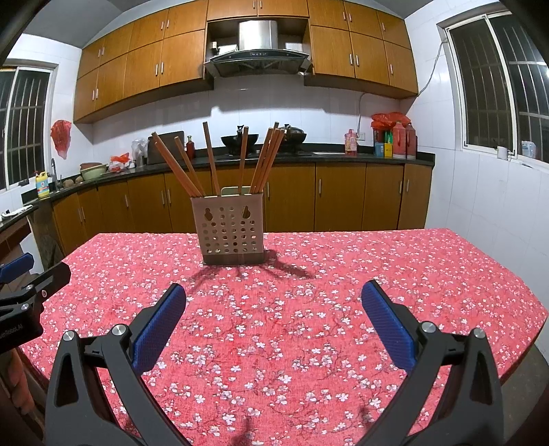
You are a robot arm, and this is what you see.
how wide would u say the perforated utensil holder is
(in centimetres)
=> 12.9 centimetres
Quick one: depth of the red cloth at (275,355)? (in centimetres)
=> 21.9 centimetres
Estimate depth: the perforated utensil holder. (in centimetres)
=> 38.5 centimetres
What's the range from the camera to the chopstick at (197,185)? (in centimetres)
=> 35.4 centimetres
